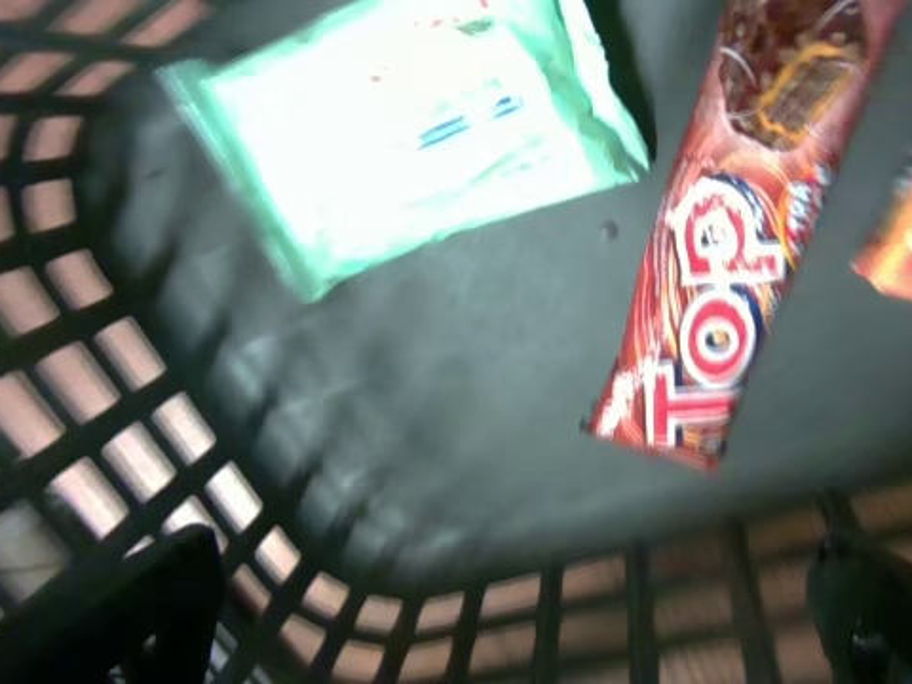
**Question:** Consider two statements: the packet at pixel x=798, y=46 is to the right of the light green toilet tissue pack, and the packet at pixel x=798, y=46 is to the left of the light green toilet tissue pack. Which statement fails, the first claim or the second claim?
**Answer:** the second claim

**Question:** In the camera's view, which way would the packet at pixel x=798, y=46 need to slide to line up with the light green toilet tissue pack: right or left?
**Answer:** left

